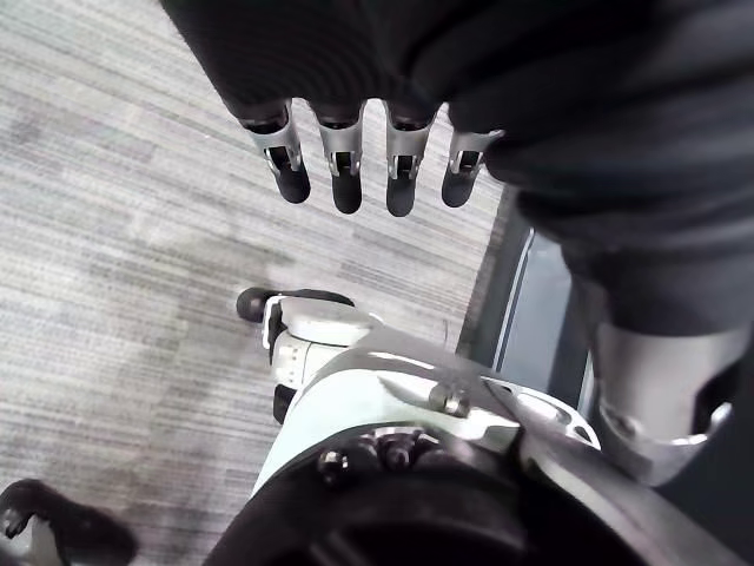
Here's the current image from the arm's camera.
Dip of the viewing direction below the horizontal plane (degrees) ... 72
